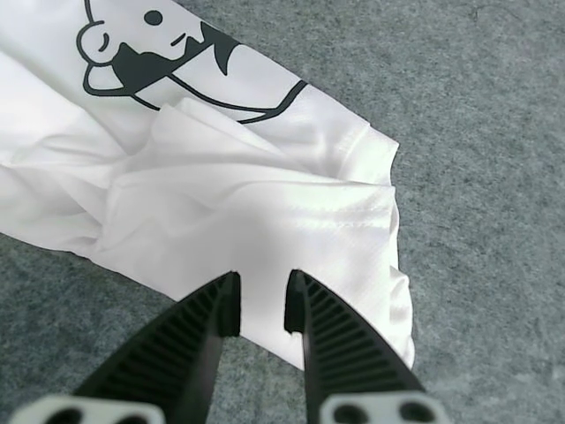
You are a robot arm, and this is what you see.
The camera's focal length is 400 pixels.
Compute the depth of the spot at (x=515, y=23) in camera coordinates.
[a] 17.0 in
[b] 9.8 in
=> [b]
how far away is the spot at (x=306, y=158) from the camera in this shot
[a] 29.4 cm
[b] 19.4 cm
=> [b]
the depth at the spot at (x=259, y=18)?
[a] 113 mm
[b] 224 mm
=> [b]
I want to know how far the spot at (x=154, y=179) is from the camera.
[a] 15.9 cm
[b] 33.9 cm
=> [a]
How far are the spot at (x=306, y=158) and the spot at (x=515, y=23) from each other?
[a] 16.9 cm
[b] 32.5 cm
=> [a]
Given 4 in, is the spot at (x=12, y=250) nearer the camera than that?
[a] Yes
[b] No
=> [b]
